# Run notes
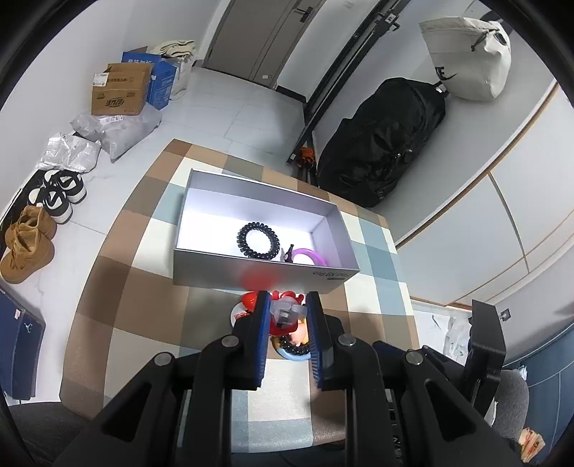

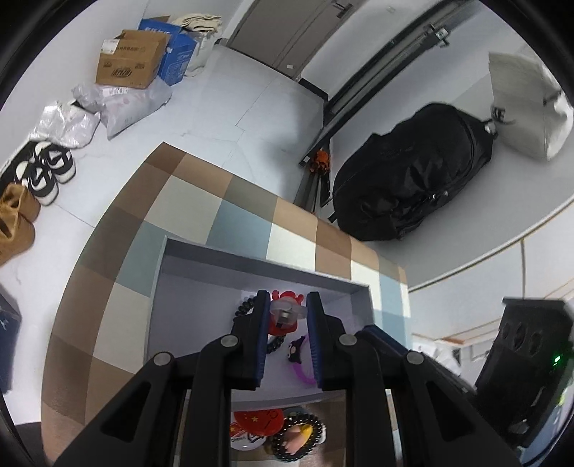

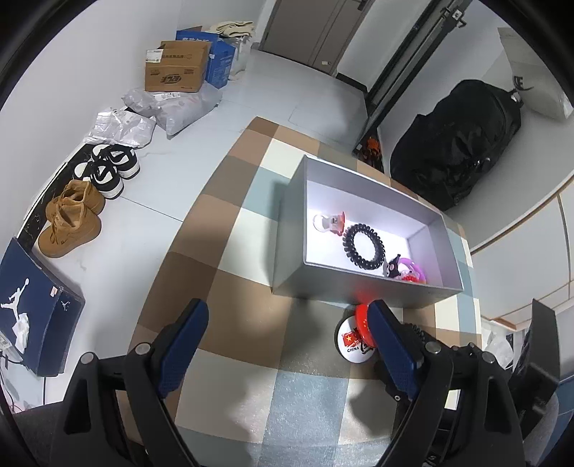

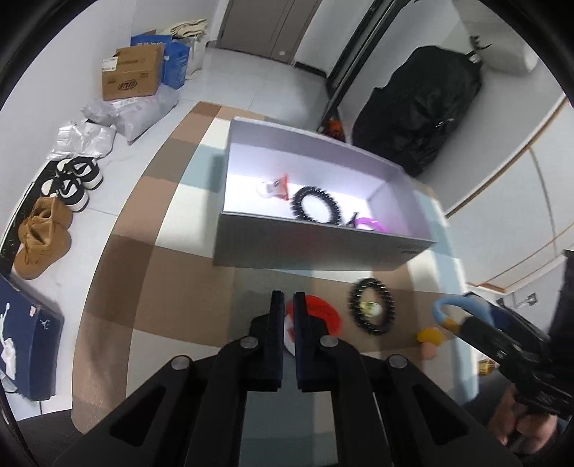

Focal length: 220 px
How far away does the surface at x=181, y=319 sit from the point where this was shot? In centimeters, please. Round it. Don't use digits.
thirteen centimetres

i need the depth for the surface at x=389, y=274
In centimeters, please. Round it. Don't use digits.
twenty-one centimetres

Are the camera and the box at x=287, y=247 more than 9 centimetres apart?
yep

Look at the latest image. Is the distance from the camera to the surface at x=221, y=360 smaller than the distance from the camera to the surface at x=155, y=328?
yep

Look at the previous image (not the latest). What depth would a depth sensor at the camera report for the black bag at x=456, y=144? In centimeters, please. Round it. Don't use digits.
thirty-five centimetres

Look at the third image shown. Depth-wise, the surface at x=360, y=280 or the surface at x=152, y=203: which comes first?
the surface at x=360, y=280

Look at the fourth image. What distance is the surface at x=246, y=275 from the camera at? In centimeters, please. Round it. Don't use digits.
sixteen centimetres

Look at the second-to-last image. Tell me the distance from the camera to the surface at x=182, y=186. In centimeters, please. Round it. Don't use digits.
sixty-seven centimetres

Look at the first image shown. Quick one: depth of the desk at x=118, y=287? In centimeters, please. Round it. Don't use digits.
sixteen centimetres

